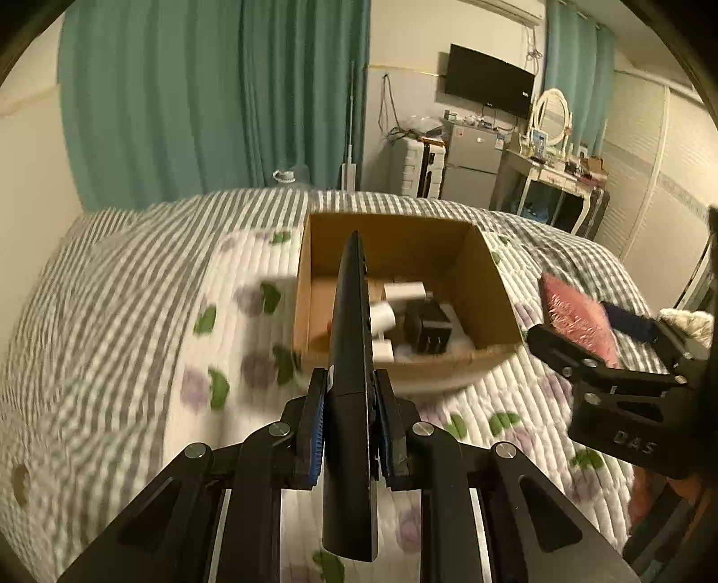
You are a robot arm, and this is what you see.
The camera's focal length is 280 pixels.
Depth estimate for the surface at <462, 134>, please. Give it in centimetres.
~140.8 centimetres
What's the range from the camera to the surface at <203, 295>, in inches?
~12.6 inches
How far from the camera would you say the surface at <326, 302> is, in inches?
~14.5 inches
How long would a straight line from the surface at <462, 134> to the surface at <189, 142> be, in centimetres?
~160.1 centimetres
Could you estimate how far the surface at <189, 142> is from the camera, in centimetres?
~104.1 centimetres
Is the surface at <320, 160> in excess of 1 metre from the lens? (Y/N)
Y
